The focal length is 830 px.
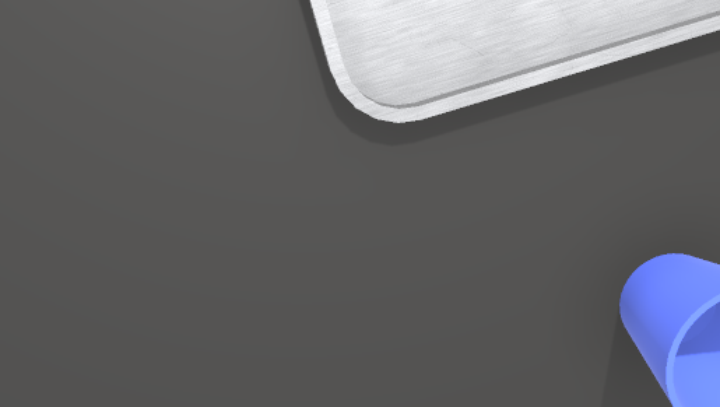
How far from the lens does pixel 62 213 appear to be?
39.5cm

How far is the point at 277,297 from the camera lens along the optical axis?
41.5 cm

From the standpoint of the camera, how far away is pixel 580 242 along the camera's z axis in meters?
0.422

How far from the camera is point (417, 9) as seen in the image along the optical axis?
38.5cm

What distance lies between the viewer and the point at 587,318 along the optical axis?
0.432 metres

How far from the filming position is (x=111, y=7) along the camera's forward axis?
1.232 ft

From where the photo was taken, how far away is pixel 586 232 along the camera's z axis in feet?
1.381

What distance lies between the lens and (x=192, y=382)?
0.421 m

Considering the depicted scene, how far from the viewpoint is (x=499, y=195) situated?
1.353ft
